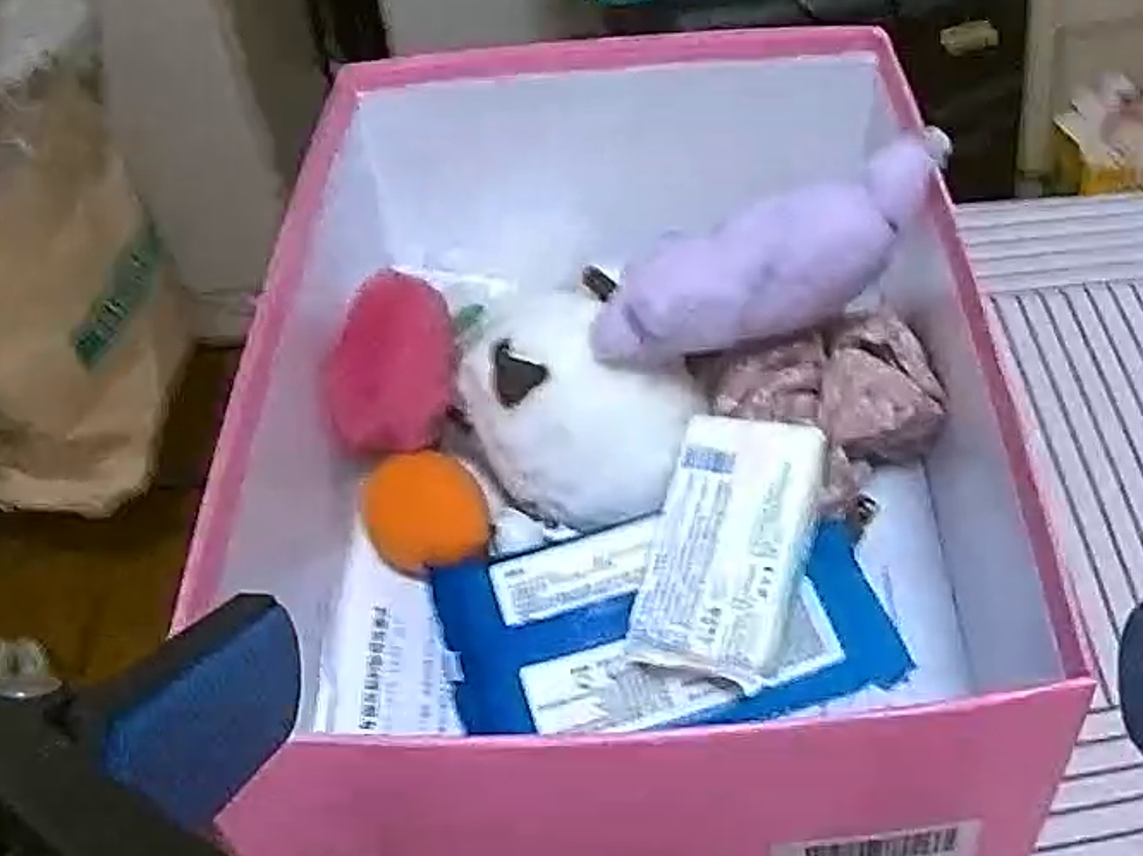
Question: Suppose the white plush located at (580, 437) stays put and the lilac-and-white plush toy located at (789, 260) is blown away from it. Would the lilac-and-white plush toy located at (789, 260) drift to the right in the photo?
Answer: yes

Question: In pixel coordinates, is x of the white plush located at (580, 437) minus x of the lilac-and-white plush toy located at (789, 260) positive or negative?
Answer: negative

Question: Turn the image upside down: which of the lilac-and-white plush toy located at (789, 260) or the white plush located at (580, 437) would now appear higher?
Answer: the white plush

